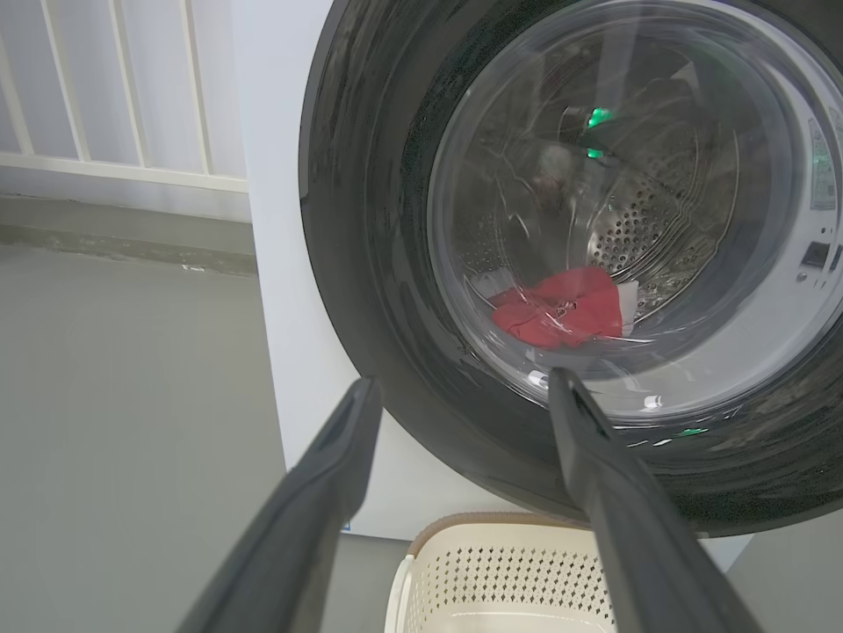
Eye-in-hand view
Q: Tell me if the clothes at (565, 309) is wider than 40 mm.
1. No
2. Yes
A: 2
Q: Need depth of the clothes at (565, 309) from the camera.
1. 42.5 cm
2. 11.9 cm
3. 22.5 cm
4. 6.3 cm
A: 1
